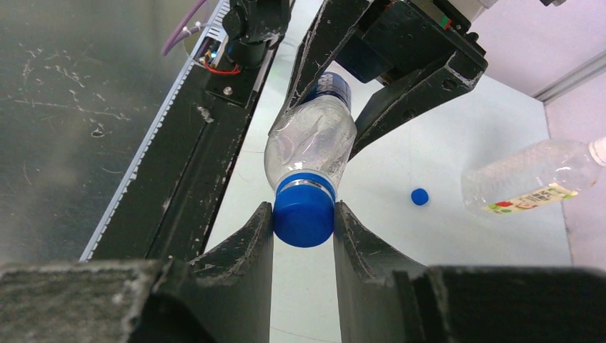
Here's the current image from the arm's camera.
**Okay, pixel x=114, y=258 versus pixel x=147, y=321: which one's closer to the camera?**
pixel x=147, y=321

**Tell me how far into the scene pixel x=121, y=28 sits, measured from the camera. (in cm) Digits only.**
50.1

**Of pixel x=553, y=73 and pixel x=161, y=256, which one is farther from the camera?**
pixel x=553, y=73

